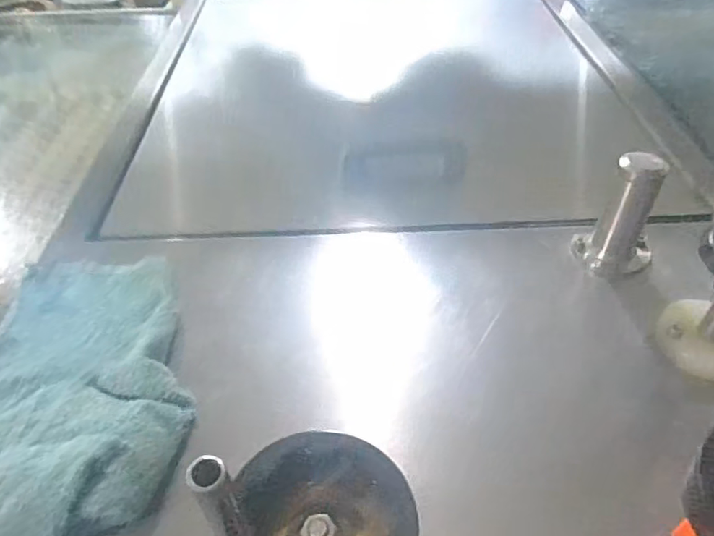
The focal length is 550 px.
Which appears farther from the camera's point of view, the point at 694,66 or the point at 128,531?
the point at 694,66

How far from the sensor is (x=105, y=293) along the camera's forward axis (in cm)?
49.2

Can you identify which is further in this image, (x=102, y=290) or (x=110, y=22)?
(x=110, y=22)

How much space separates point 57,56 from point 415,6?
2.603 feet

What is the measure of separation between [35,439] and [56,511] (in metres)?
0.060

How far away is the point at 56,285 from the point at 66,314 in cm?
4.5

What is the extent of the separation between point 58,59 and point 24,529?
1178 mm

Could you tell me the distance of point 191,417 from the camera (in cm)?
40.9

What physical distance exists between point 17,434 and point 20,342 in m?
0.105

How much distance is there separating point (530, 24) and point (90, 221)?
87.2cm

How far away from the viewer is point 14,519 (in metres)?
0.333

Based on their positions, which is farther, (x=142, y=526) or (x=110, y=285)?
(x=110, y=285)

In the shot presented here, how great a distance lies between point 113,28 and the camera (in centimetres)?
124.3

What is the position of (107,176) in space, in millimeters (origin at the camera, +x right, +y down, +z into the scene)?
(-285, -104, 627)

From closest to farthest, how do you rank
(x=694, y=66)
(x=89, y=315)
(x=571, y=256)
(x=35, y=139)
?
1. (x=89, y=315)
2. (x=571, y=256)
3. (x=694, y=66)
4. (x=35, y=139)

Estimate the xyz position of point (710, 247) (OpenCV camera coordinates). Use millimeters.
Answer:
(256, -15, 403)

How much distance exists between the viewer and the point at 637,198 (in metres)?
0.491

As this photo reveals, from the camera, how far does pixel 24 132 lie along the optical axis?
109.4 cm

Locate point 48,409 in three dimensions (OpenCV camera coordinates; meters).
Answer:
(-0.225, 0.103, 0.399)

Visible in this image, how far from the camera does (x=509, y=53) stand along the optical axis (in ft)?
3.238

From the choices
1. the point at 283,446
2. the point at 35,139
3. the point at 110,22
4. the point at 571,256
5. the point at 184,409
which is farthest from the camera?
the point at 110,22

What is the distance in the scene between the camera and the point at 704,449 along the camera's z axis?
0.991 feet

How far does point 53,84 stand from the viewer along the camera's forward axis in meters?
1.223
